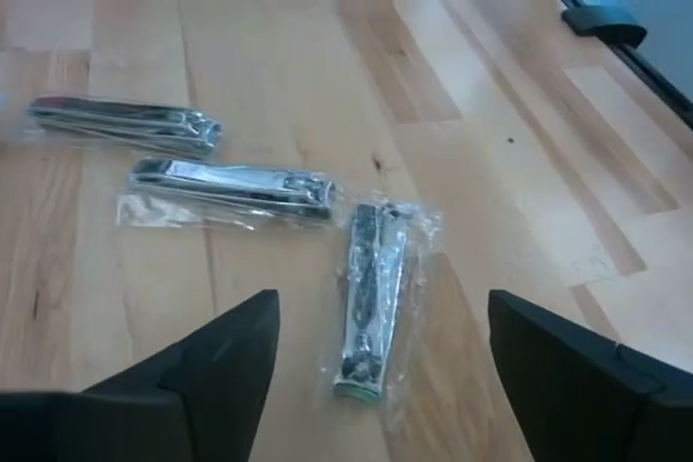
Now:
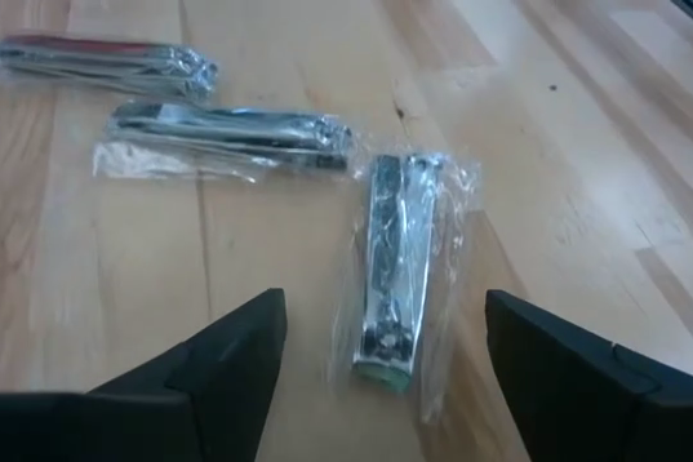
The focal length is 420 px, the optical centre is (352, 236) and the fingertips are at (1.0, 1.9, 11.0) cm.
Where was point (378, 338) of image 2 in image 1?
[354, 364]
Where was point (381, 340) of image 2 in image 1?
[356, 366]
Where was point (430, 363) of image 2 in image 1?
[396, 383]
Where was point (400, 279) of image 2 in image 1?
[373, 314]
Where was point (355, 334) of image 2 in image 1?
[335, 361]
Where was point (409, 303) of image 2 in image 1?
[380, 335]
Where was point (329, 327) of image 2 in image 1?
[314, 357]
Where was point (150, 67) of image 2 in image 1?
[163, 128]
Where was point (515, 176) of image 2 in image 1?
[473, 222]
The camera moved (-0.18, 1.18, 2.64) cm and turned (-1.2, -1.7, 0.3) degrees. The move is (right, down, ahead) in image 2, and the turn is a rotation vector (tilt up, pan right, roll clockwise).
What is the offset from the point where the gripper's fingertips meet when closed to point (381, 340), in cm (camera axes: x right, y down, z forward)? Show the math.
Match in image 1: (356, 366)
Lens distortion: small, but the parallax is too slight for a reliable depth
Depth ≈ 10.1 cm
Right of the camera = (x − centre x) × depth / focal length = (381 − 352) × 10.1 / 420 = 0.7 cm
Down from the camera = (y − centre y) × depth / focal length = (340 − 236) × 10.1 / 420 = 2.5 cm
From the fingertips = (right, down, depth) − fingertips = (0.7, 2.5, 10.1) − (1.0, 1.9, 11.0) = (-0.3, 0.6, -0.9) cm
Between the fingers? yes
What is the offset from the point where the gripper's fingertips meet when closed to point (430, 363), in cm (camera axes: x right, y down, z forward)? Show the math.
Match in image 1: (396, 383)
Lens distortion: small
Without the rotation = (396, 383) rotated by (1.2, 1.7, -0.3) degrees = (409, 373)
Shift in x = 409 − 430 = -21 px
Pixels from centre = 409 − 352 = 57 px
Depth = (focal length × move right − pixels from centre × move ahead) / shift = (420 × (-0.18) − 57 × 2.64) / (-21) = (-75.6 − 150.48) / (-21) = -226.08 / (-21) = 10.8 cm
Right of the camera = (x − centre x) × depth / focal length = (430 − 352) × 10.8 / 420 = 2.0 cm
Down from the camera = (y − centre y) × depth / focal length = (363 − 236) × 10.8 / 420 = 3.3 cm
From the fingertips = (right, down, depth) − fingertips = (2.0, 3.3, 10.8) − (1.0, 1.9, 11.0) = (1.0, 1.4, -0.2) cm
Between the fingers? maybe
